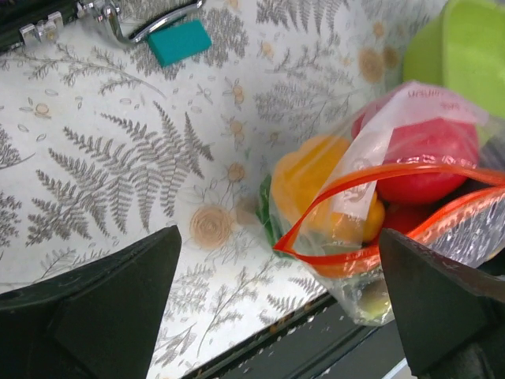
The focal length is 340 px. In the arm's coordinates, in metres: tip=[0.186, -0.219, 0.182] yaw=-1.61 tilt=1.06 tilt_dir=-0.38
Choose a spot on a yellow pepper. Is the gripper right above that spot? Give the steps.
Yellow pepper: at (302, 170)
Going straight down, the gripper lands at: (177, 229)
Offset right in the image ≈ 0.042 m
Offset up in the image ≈ 0.039 m
Image right, in the arm's axes = (cos(yaw), sin(yaw)) = (cos(-1.61), sin(-1.61)) = (-0.039, -0.999)
Image up, in the arm's axes = (-sin(yaw), cos(yaw)) = (0.999, -0.039)
Move = offset right * image right + offset up * image up = 0.042 * (-0.039, -0.999) + 0.039 * (0.999, -0.039) = (0.037, -0.043) m
Goal = tip + move = (0.186, -0.219) + (0.037, -0.043) = (0.223, -0.262) m
Distance to move = sqrt(0.037^2 + (-0.043)^2) = 0.057 m
Lined up (within 0.02 m)? 0.057 >= 0.02, so no
